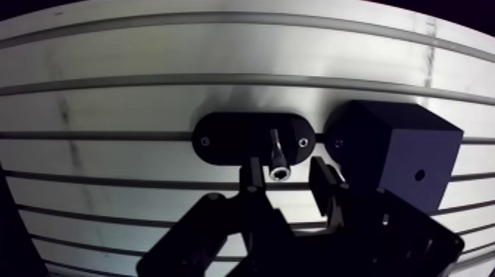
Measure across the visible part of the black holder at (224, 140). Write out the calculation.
True span ≈ 10.2 cm
Edge pixels: (193, 148), (314, 148)
Span in the image = 314 - 193 = 121 px
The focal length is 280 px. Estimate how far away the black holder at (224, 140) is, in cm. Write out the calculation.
Distance = focal length * true span / span in the image = 280 * 10.2 / 121 = 23.6 cm
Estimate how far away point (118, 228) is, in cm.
28.5
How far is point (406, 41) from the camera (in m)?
0.21
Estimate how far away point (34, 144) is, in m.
0.24
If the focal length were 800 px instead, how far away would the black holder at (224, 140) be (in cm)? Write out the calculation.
Distance = focal length * true span / span in the image = 800 * 10.2 / 121 = 67.4 cm
